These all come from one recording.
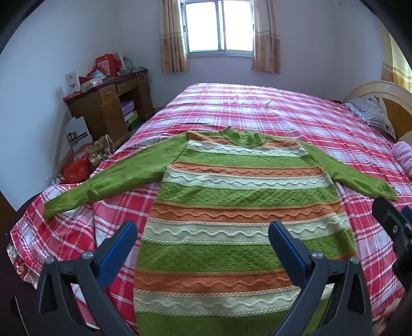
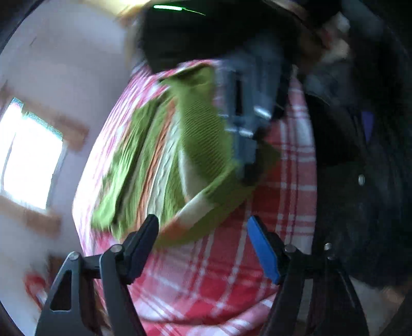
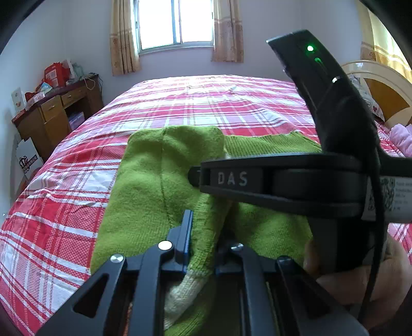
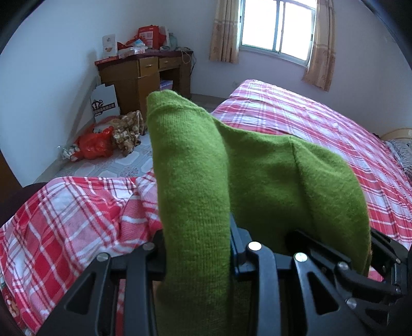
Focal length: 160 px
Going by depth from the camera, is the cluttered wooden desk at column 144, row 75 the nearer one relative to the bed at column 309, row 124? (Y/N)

N.

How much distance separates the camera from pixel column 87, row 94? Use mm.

~1060 millimetres.

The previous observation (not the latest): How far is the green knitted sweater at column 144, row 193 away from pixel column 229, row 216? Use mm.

~78 millimetres.

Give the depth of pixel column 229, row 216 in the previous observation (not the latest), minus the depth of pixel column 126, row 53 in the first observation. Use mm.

-1485 millimetres.

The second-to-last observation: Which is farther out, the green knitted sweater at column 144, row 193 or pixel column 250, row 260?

The green knitted sweater at column 144, row 193.

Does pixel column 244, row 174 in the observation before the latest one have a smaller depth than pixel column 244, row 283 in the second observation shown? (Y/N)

Y.

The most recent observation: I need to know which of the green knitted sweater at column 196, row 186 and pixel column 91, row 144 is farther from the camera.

Pixel column 91, row 144.

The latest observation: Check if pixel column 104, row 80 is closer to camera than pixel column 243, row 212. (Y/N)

N.

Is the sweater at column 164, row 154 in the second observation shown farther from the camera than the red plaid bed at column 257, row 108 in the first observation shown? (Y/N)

N.

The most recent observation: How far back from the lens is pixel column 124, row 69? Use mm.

~999 millimetres.

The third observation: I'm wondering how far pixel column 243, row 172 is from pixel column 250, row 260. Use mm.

~44 millimetres.

